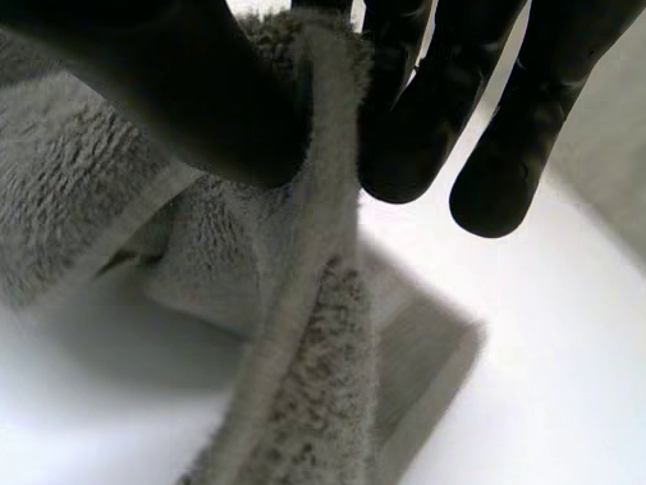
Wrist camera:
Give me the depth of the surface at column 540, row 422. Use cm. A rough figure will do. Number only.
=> 37
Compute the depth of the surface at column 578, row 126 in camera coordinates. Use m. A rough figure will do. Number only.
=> 0.72
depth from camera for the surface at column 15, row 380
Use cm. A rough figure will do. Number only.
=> 25
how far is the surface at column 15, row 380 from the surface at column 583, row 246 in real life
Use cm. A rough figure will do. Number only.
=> 60
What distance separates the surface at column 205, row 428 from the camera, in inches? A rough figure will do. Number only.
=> 10
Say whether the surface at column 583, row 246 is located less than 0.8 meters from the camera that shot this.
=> Yes
